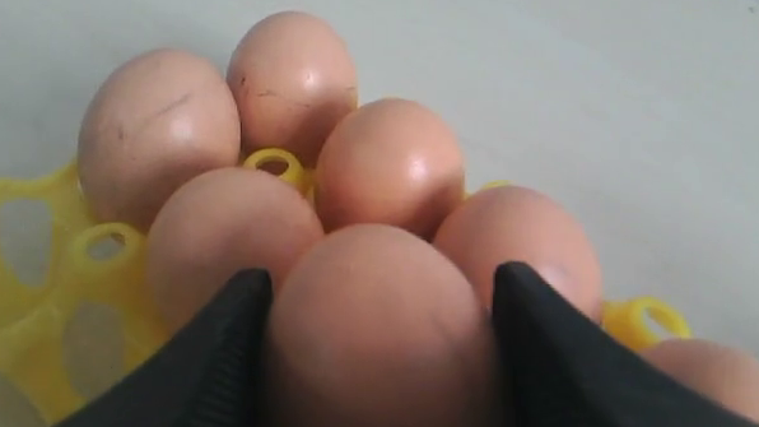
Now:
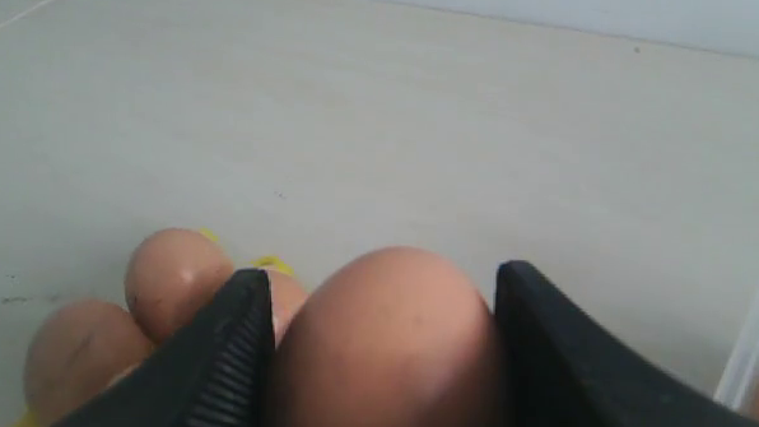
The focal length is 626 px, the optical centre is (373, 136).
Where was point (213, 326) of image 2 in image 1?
on the gripper
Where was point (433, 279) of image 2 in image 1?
moved
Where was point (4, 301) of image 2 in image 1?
out of view
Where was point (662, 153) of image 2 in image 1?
out of view
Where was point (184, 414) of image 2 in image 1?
on the gripper
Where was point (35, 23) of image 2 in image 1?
out of view
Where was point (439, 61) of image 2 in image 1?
out of view
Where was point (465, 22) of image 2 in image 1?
out of view
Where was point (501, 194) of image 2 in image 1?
[576, 131]
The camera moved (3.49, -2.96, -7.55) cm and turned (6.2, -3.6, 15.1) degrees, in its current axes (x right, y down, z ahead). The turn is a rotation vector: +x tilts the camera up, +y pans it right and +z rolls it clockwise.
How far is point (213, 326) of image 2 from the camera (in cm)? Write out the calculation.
In image 1: it moves with the camera, so can't triangulate
Depth by eye ~ 9.3 cm
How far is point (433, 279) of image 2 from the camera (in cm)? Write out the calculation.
In image 1: it moved, so can't triangulate
Depth by eye ~ 10.2 cm
